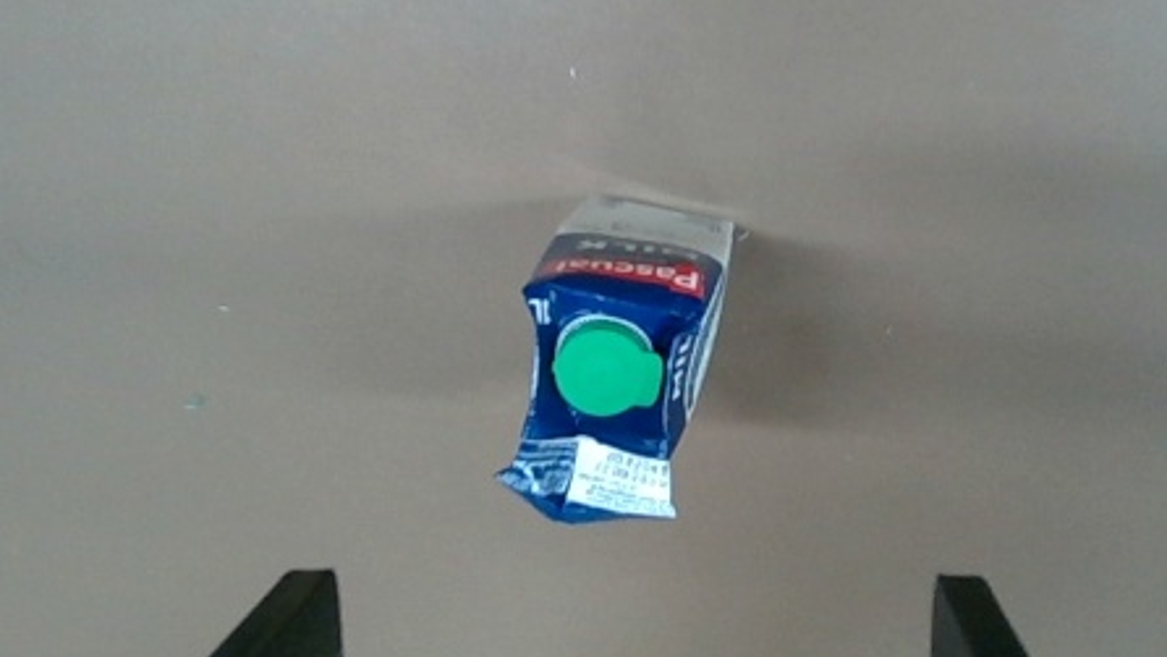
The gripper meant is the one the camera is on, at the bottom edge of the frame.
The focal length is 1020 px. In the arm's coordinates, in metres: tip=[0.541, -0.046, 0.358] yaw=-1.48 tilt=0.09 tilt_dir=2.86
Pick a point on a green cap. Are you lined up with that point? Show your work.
Green cap: pixel (605, 370)
Spot straight below the gripper: (686, 345)
Error right in the picture ≈ -0.026 m
Error up in the picture ≈ -0.006 m
Picture right, in the arm's axes = (cos(yaw), sin(yaw)) = (cos(-1.48), sin(-1.48)) = (0.091, -0.996)
Picture up, in the arm's axes = (-sin(yaw), cos(yaw)) = (0.996, 0.091)
Move = error right · picture right + error up · picture up = -0.026 · (0.091, -0.996) + (-0.006) · (0.996, 0.091) = (-0.008, 0.025) m
New position = tip + move = (0.541, -0.046) + (-0.008, 0.025) = (0.533, -0.021) m
Distance to move = √((-0.008)² + 0.025²) = 0.026 m
Lined up (within 0.02 m)? 0.026 ≥ 0.02, so no
